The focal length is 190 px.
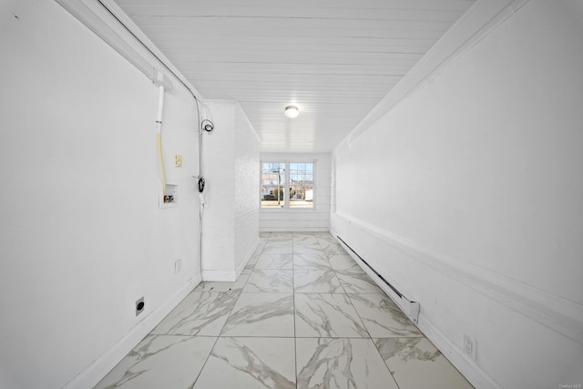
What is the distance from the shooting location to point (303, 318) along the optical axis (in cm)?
184

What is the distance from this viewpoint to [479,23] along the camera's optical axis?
3.92 feet

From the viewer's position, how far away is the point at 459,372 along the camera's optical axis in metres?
1.30

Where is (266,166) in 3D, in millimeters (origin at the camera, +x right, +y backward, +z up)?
(-770, -5988, 868)

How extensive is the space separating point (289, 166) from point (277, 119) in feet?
9.01

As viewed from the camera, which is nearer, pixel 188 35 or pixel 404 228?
pixel 188 35

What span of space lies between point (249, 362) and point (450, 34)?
2711 millimetres

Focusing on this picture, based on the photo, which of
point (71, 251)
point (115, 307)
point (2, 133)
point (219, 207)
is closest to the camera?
point (2, 133)

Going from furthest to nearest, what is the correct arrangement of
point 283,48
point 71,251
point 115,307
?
point 283,48, point 115,307, point 71,251

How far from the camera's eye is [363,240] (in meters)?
3.06

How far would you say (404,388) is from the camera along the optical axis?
1.20 meters

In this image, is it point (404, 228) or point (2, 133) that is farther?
point (404, 228)

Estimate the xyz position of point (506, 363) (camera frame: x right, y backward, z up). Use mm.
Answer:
(1140, -1035, -900)

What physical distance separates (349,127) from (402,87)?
1.56 m

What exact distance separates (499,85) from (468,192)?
0.63 meters

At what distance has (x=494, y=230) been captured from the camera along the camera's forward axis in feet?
3.66

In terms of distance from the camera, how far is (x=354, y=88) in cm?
221

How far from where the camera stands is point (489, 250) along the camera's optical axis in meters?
1.14

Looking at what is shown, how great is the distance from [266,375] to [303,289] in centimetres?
116

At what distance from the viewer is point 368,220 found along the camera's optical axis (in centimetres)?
301

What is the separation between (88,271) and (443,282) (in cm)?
239

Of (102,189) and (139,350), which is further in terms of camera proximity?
(139,350)

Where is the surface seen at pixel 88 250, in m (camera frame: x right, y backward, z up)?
(-1.21, -1.17, -0.33)
